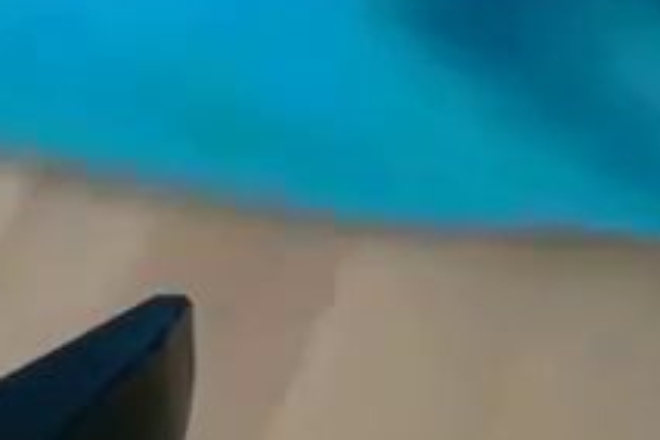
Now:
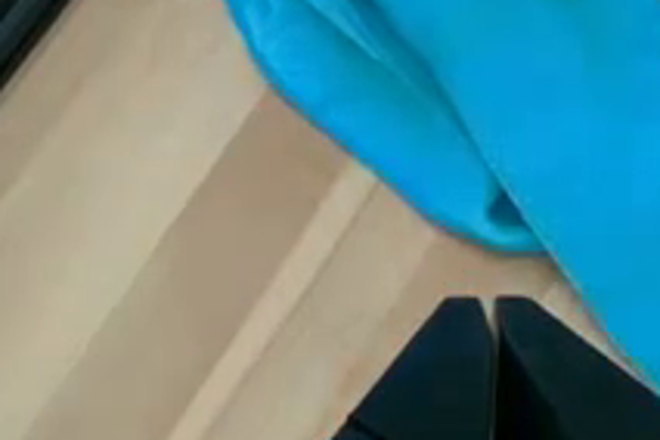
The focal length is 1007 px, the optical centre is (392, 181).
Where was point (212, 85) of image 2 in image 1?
out of view
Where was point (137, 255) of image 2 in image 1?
out of view
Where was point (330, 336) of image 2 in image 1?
out of view
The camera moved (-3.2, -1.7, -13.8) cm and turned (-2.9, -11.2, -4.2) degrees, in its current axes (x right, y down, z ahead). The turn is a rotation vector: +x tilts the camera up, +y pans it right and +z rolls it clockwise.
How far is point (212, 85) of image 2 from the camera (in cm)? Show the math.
Same point in image 1: out of view, so can't triangulate
Estimated depth ~ 41.7 cm
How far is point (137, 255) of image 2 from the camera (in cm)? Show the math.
Same point in image 1: out of view, so can't triangulate
Estimated depth ~ 39.4 cm
